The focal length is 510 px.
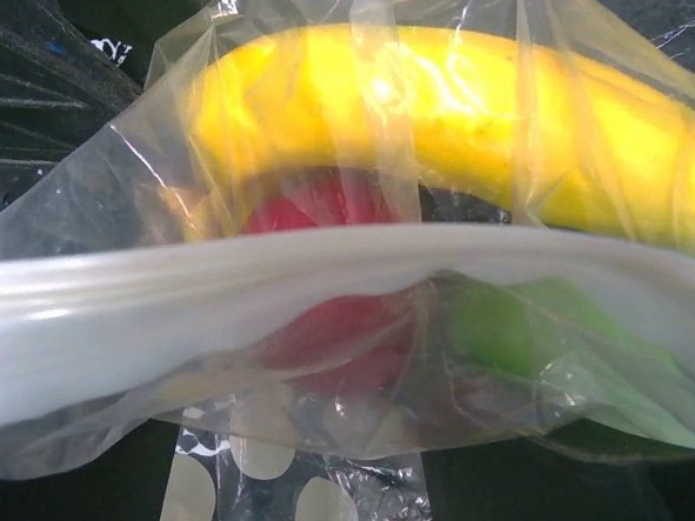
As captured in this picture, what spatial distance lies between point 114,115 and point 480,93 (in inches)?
3.32

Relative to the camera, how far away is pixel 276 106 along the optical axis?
4.35 inches

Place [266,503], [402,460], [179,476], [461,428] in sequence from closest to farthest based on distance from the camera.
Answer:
[461,428] → [402,460] → [266,503] → [179,476]

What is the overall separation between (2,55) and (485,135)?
0.350 feet

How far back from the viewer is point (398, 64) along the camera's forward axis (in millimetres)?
108

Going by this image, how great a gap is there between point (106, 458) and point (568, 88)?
0.114m

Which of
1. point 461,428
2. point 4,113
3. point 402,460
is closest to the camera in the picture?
point 461,428

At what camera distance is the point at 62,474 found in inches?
2.68

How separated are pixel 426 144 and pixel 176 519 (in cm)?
23.2

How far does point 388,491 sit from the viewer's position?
20.3 cm

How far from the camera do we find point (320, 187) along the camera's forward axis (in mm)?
115

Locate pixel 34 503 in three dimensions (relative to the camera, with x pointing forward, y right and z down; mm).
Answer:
(60, -40, 31)

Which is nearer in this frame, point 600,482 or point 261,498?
point 600,482

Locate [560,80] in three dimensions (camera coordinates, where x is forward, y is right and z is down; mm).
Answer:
(109, 43, -37)

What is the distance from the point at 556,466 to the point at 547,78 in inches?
3.09

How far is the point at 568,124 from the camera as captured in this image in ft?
0.358

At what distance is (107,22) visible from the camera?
0.162m

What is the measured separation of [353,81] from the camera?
0.110 metres

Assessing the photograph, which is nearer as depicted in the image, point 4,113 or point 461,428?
point 461,428

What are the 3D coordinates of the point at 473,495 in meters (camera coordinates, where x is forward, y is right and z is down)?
(0.093, 0.023, 0.042)

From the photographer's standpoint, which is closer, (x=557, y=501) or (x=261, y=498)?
(x=557, y=501)

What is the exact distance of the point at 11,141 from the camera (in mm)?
138

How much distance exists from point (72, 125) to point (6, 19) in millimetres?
30
